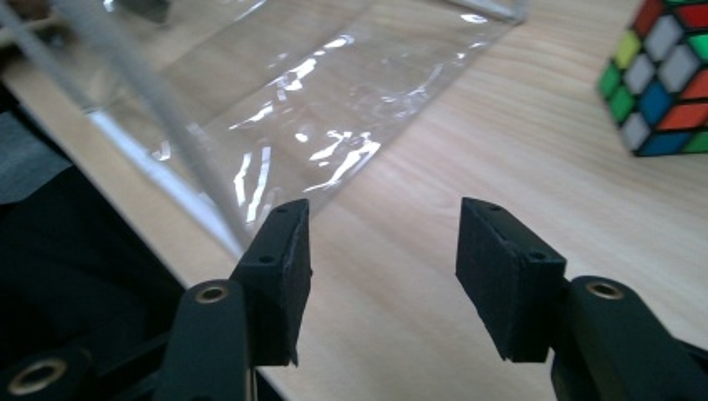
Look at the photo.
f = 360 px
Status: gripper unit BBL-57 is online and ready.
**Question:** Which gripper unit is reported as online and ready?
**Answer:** The unit reported as online and ready is BBL-57.

**Question:** Depth reading at the cube at pixel (663, 76)? (Unit: meters) Format: JSON
**Answer:** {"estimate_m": 0.161}

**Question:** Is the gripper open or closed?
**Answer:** The gripper is open.

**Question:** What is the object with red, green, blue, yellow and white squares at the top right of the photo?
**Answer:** A Rubik's cube

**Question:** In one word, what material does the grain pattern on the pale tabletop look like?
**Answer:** Wood

**Question:** The point at (583, 141) is how far from the camera? (Unit: meters) Format: JSON
**Answer:** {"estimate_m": 0.194}

**Question:** Depth difference? the point at (323, 52) vs. the point at (655, 253). (Unit: meters) Format: JSON
**Answer:** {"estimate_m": 0.109}

